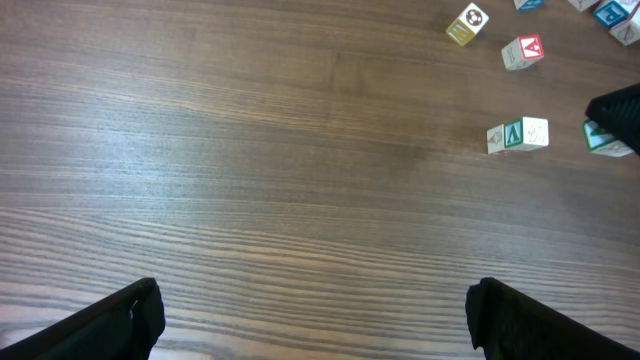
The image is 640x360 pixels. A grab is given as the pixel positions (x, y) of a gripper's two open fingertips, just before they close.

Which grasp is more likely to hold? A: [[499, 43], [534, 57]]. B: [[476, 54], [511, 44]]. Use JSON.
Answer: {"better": "A", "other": "finger_hits_object"}

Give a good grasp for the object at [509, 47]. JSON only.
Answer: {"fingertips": [[503, 36], [517, 81]]}

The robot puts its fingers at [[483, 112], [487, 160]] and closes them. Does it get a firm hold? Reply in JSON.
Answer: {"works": false, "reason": "misses"}

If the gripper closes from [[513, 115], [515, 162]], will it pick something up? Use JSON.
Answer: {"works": true}

